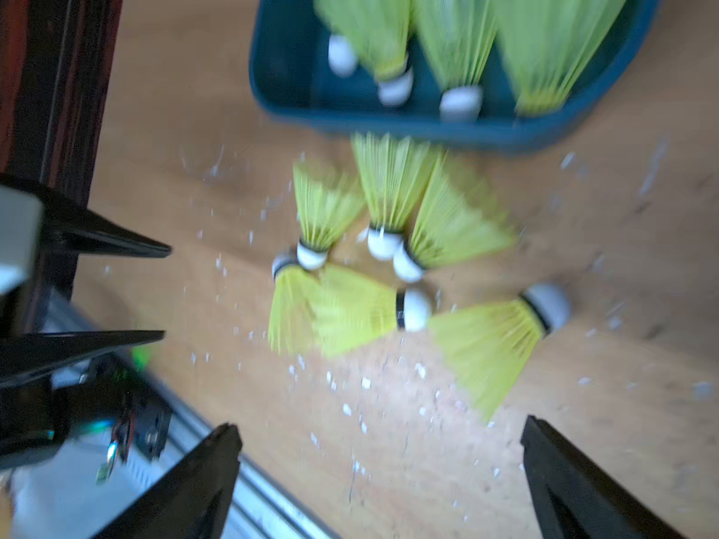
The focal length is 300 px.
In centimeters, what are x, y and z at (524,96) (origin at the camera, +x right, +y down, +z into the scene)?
(9.0, -8.8, 16.0)

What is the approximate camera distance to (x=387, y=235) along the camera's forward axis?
8.41 inches

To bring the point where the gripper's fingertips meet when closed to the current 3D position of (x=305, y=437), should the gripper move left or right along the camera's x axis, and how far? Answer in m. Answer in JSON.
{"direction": "left", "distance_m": 0.051}

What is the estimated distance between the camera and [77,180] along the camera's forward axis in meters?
0.56

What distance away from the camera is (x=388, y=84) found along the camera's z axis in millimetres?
213

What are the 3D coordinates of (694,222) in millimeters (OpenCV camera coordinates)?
(172, -23, 148)

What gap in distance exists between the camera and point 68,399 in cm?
36.1

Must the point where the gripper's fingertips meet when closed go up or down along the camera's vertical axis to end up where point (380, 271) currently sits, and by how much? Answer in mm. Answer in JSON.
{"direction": "up", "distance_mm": 49}

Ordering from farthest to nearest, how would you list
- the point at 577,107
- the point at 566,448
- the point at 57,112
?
1. the point at 57,112
2. the point at 577,107
3. the point at 566,448

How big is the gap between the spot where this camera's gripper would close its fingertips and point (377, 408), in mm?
148

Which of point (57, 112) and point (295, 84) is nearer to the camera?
point (295, 84)

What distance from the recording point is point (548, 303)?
0.527ft

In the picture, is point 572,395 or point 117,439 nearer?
point 572,395

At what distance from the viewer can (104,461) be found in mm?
408

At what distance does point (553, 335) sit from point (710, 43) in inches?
6.38

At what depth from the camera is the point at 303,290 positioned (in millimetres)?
260

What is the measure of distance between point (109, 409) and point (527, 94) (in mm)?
520

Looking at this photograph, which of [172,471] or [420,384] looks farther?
[420,384]

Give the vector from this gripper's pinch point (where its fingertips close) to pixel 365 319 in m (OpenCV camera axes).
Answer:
(0.000, -0.016, 0.124)

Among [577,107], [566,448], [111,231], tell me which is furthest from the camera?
[111,231]

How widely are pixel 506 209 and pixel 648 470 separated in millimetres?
152

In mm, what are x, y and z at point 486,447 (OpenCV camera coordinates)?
(83, 108, 193)

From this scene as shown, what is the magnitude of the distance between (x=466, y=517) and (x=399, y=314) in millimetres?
132

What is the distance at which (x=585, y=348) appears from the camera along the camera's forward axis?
16.9cm

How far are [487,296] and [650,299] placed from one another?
82 millimetres

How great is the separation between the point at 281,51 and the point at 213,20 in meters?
0.21

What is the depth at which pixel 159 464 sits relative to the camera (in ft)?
1.23
